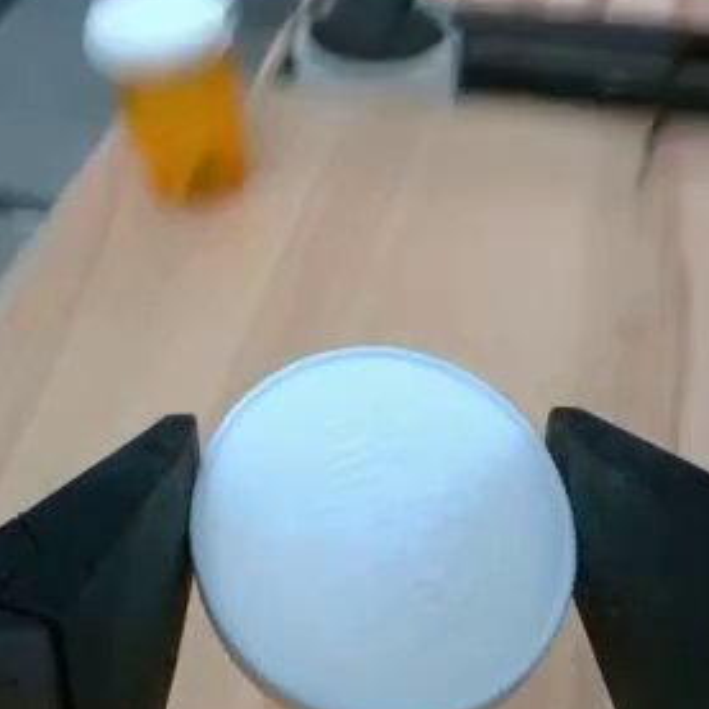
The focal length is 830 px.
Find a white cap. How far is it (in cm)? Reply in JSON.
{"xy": [380, 531], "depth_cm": 9.5}
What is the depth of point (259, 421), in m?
0.103
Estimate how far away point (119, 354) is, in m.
0.252
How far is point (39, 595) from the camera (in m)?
0.061
